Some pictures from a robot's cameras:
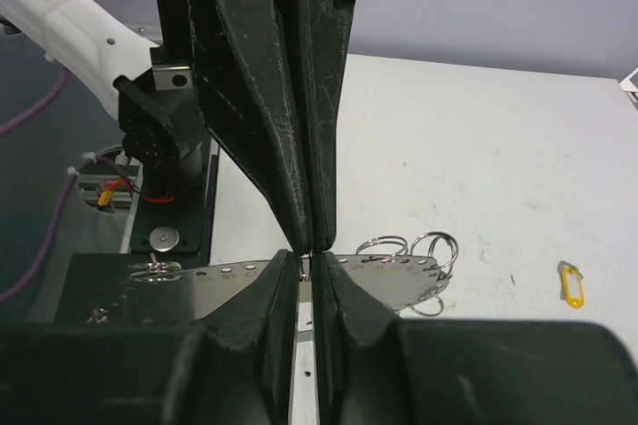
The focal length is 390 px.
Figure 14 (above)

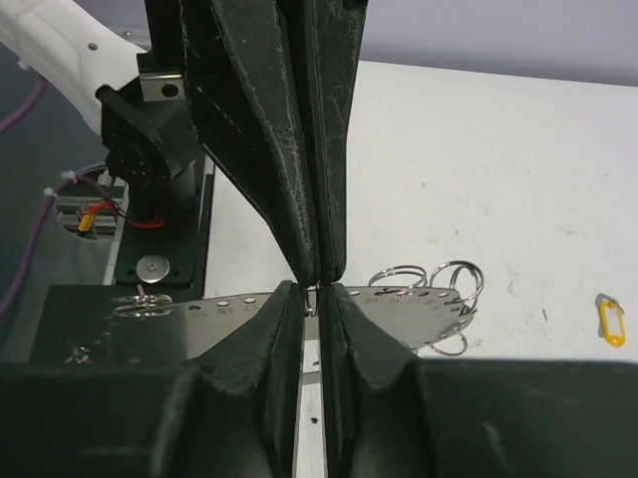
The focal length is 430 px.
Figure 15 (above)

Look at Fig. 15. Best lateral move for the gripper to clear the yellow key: left.
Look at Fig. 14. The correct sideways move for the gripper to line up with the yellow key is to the right.
